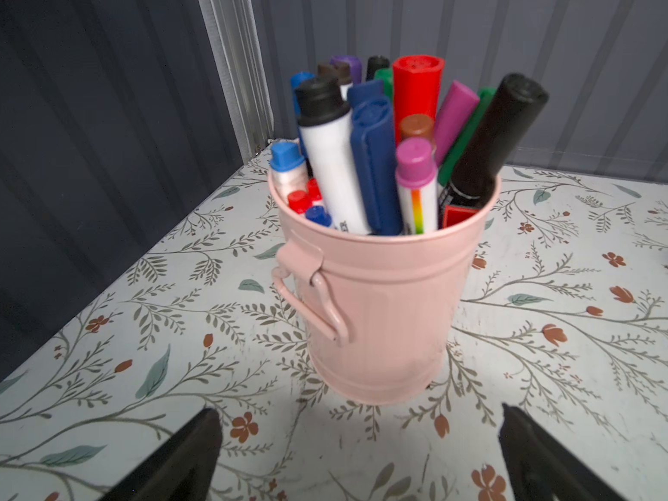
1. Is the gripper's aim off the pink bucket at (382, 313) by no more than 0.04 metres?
Yes
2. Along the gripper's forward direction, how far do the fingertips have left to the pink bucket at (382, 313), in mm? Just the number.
25
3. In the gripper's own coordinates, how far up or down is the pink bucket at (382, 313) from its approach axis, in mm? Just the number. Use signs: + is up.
22
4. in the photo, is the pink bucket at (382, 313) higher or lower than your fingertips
Higher
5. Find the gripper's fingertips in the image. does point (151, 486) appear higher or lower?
Lower
